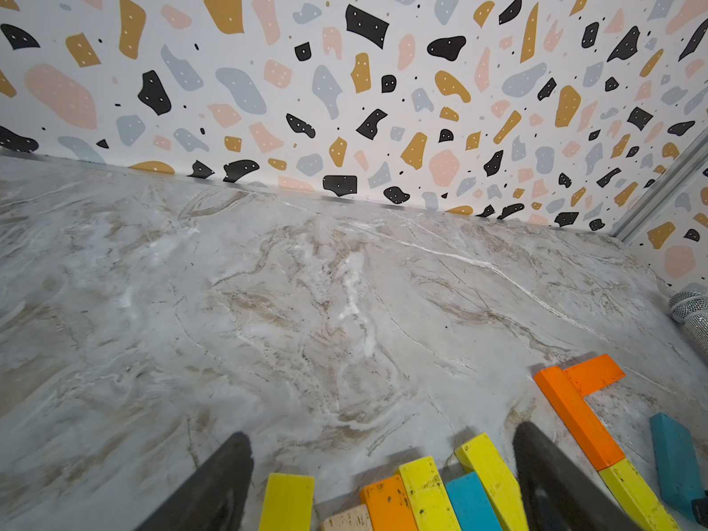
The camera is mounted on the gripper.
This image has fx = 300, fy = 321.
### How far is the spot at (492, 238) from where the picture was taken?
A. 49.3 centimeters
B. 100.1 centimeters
A

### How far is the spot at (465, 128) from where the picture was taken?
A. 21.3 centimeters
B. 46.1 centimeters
B

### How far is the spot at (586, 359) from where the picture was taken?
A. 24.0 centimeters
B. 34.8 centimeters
B

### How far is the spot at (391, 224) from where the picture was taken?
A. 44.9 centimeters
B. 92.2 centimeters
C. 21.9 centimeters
A

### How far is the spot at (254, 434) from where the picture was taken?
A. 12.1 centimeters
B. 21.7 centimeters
B

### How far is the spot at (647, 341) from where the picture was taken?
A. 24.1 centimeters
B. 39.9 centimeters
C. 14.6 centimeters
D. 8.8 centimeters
B

